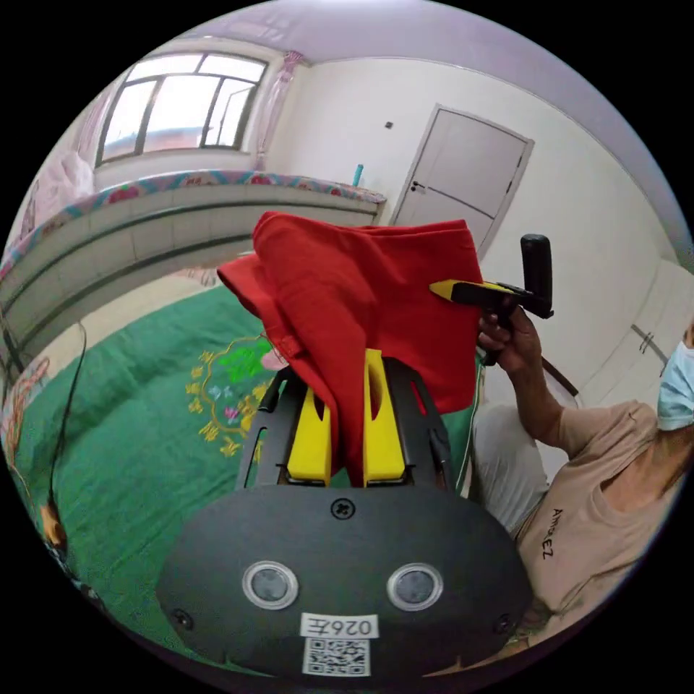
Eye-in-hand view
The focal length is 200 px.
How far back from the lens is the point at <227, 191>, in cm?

74.5 centimetres.

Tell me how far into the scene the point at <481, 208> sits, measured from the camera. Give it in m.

1.485 metres.

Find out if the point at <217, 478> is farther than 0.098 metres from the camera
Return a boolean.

True

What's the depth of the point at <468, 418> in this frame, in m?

0.397 metres.

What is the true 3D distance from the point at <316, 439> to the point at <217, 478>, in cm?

25.7 centimetres.

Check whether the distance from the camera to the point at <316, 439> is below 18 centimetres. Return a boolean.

True

